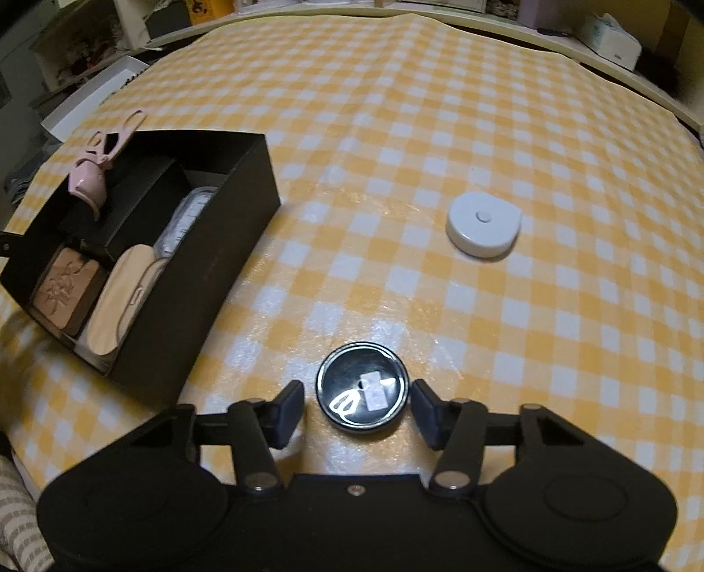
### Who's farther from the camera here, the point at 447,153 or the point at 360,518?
Of the point at 447,153 and the point at 360,518, the more remote from the camera is the point at 447,153.

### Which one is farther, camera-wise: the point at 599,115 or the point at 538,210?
Between the point at 599,115 and the point at 538,210, the one lying at greater depth is the point at 599,115.

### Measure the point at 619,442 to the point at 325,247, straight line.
The distance from the point at 619,442 to the point at 325,247 is 24.7 cm.

